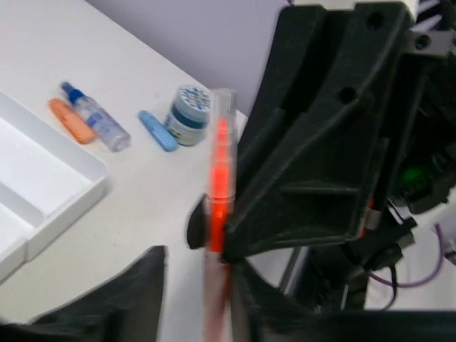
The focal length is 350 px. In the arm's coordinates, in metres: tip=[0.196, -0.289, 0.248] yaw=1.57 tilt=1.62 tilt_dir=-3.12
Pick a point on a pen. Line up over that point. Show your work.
Pen: pixel (220, 170)
Where the gripper would land: (194, 257)
Offset right in the image ≈ -0.008 m (measured parallel to the ground, though from here the point appears right of the landing spot)
Offset up in the image ≈ 0.006 m
Image right, in the arm's axes = (cos(yaw), sin(yaw)) = (cos(1.57), sin(1.57)) = (0.001, 1.000)
Image up, in the arm's axes = (-sin(yaw), cos(yaw)) = (-1.000, 0.001)
Move = offset right * image right + offset up * image up = -0.008 * (0.001, 1.000) + 0.006 * (-1.000, 0.001) = (-0.006, -0.008) m
Goal = tip + move = (0.196, -0.289) + (-0.006, -0.008) = (0.190, -0.297) m
Distance to move = sqrt((-0.006)^2 + (-0.008)^2) = 0.010 m
Already lined up (within 0.02 m)? 0.010 < 0.02, so yes
